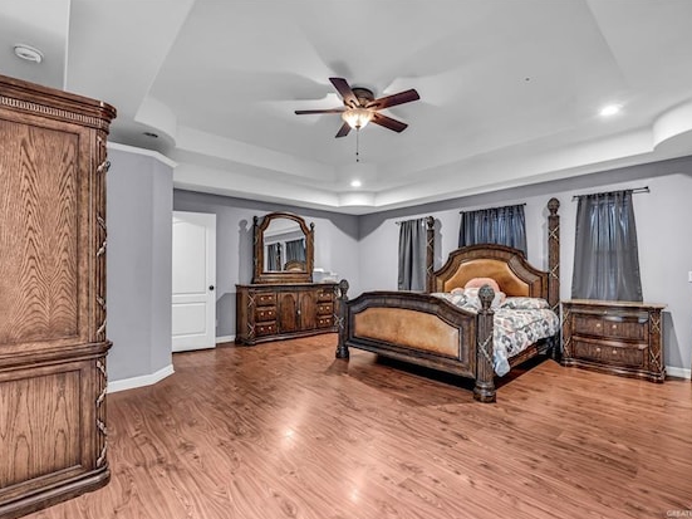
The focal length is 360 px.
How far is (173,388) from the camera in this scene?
3.63m

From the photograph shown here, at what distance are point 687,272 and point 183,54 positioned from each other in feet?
18.5

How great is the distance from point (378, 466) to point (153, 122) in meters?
3.68

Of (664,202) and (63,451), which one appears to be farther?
(664,202)

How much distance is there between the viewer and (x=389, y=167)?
6.47 m

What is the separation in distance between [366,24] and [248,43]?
3.05 ft

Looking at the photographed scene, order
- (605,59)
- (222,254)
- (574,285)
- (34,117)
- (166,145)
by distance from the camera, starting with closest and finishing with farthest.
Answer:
1. (34,117)
2. (605,59)
3. (166,145)
4. (574,285)
5. (222,254)

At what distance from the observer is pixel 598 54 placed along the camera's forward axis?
9.78 ft

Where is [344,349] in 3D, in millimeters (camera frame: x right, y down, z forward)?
(-24, 1253, 4986)

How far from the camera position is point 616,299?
462cm

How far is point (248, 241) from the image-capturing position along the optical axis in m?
6.27

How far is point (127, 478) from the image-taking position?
2079mm

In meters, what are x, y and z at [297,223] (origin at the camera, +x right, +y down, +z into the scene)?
(-0.95, -0.70, 6.89)

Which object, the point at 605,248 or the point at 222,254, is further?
the point at 222,254

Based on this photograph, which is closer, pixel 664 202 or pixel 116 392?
pixel 116 392

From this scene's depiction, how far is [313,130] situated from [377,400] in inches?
133

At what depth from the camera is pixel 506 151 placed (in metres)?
4.94

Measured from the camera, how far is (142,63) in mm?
2469

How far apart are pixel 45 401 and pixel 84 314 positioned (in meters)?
0.47

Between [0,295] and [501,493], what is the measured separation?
2807 mm

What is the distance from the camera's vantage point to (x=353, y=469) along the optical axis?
2.22 metres

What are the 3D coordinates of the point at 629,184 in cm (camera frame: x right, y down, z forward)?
(353, -94, 460)

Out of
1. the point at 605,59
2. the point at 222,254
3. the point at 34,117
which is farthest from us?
the point at 222,254
